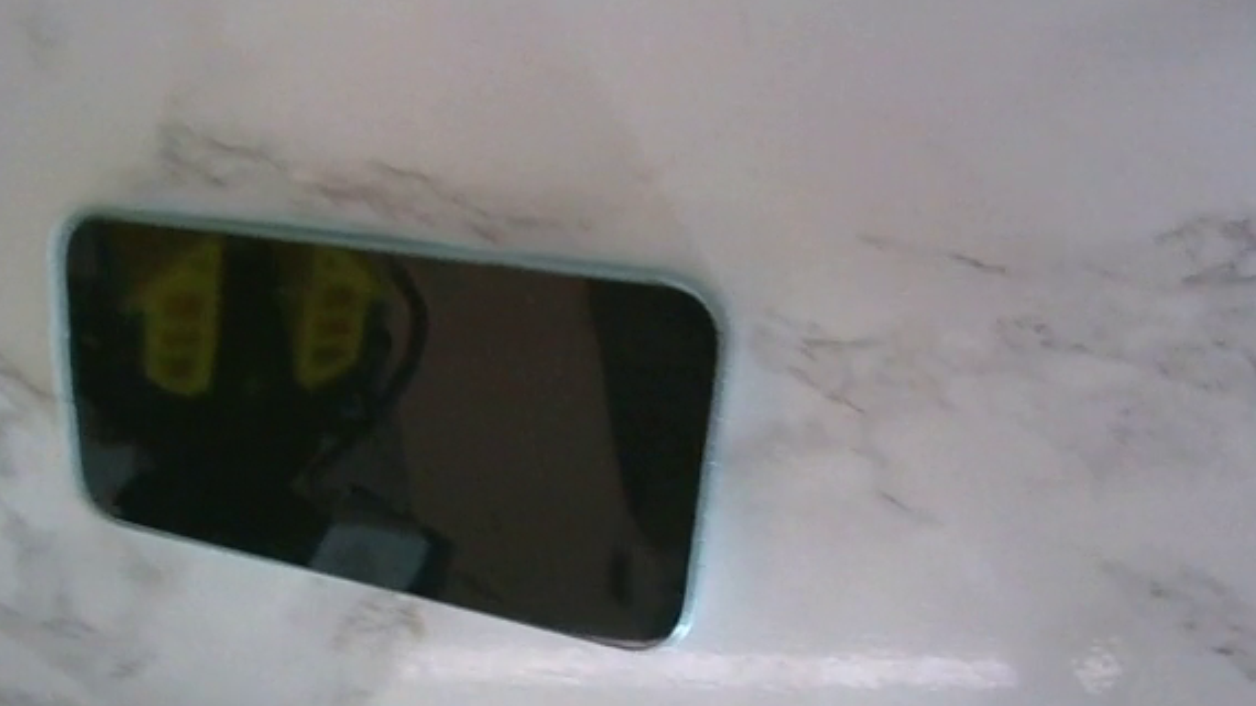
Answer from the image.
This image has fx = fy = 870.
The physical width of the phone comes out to 72 mm.
